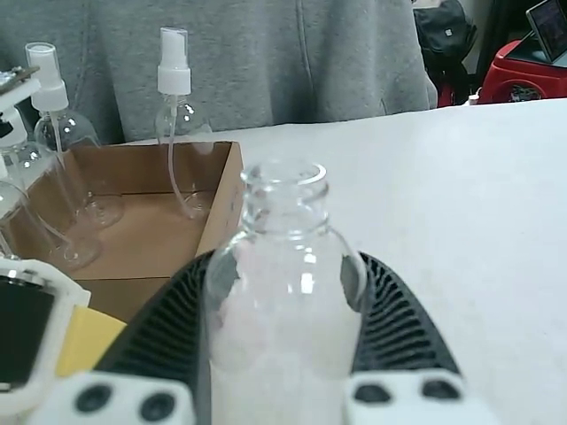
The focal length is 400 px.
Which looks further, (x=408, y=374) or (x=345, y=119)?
(x=345, y=119)

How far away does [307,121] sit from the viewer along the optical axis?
1.626 ft

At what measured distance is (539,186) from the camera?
1.177 ft

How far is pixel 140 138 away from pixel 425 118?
0.333 metres

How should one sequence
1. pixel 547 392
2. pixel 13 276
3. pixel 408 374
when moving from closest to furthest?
pixel 408 374 < pixel 13 276 < pixel 547 392

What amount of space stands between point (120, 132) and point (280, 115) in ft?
0.618

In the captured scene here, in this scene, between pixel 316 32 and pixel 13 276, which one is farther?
pixel 316 32

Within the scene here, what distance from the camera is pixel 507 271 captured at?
11.14 inches

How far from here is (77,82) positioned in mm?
425

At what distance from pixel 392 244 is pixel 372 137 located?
0.176 meters

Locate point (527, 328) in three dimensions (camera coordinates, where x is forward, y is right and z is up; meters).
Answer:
(0.248, 0.146, -0.072)

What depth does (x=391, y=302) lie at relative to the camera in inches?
4.10

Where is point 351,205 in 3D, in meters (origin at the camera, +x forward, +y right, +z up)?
(0.350, 0.052, 0.006)

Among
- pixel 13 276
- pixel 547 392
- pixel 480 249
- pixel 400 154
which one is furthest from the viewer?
pixel 400 154

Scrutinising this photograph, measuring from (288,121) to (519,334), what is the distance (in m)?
0.339

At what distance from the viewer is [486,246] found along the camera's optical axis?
0.302 meters

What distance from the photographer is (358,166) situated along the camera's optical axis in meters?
0.401

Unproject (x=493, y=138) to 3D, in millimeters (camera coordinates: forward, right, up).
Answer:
(427, 215, 79)

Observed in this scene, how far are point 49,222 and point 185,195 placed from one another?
0.362 feet

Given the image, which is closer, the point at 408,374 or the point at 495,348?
the point at 408,374

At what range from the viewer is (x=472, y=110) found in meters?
0.483

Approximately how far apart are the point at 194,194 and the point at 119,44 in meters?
0.169

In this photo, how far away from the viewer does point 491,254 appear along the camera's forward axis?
296mm
